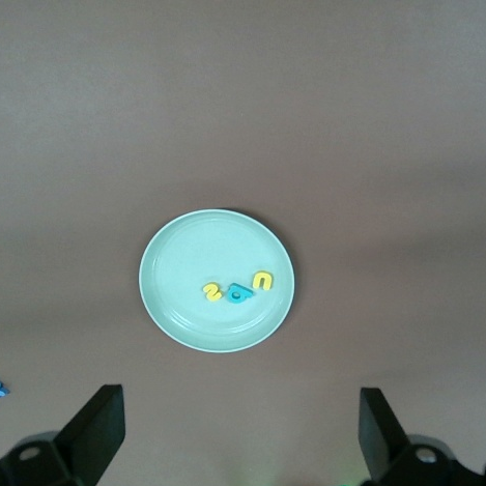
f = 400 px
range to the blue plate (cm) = 52.1
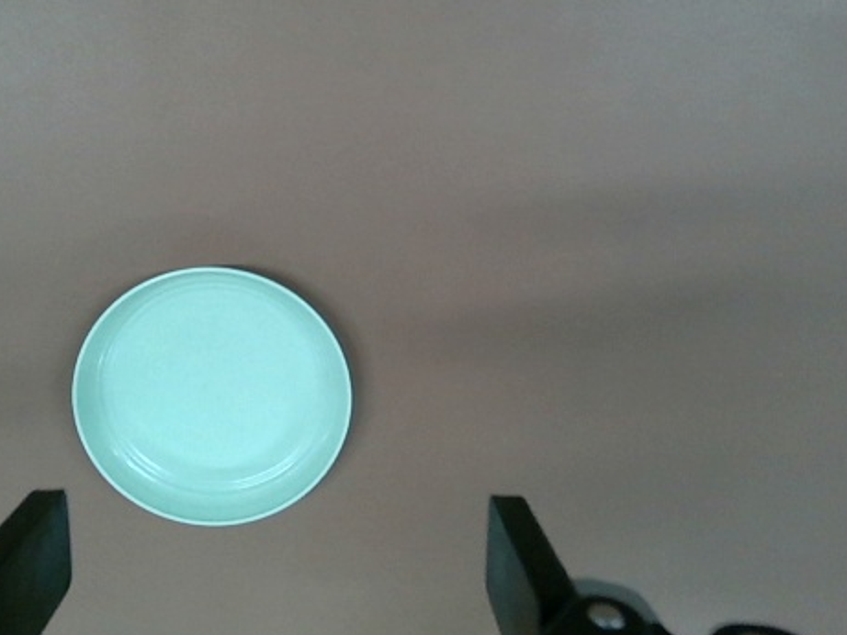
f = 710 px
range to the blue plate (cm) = 52.7
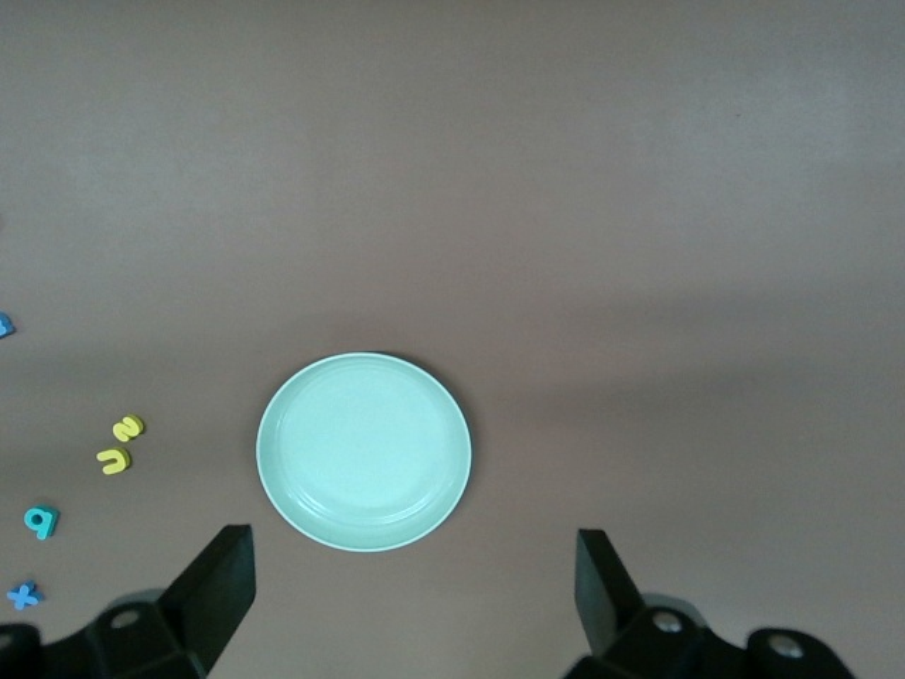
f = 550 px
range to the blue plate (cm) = 52.7
